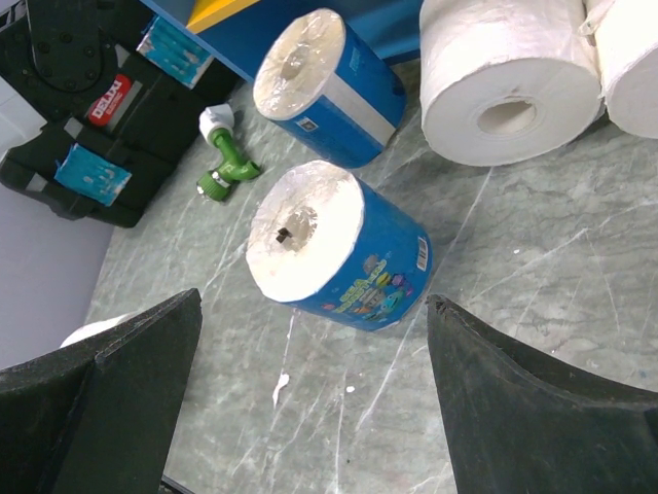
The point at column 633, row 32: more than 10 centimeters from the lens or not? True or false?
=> True.
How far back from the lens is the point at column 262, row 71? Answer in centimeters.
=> 42.7 centimeters.
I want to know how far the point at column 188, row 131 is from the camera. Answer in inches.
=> 26.8 inches.
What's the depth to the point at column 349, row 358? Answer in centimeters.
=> 38.4 centimeters.
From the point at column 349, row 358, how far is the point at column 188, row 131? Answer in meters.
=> 0.465 meters.
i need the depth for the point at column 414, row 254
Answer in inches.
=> 13.3 inches.
